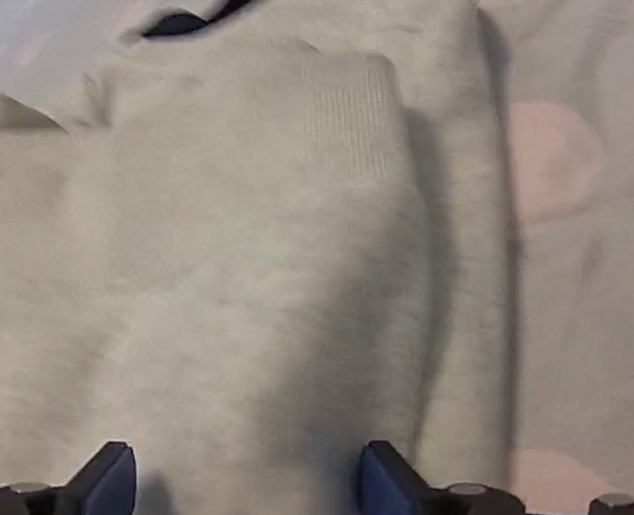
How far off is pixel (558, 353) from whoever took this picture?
8 inches.
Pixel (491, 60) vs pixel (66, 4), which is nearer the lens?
Pixel (491, 60).
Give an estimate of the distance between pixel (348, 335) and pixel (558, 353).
3 inches.
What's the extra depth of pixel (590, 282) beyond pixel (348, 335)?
2 inches.
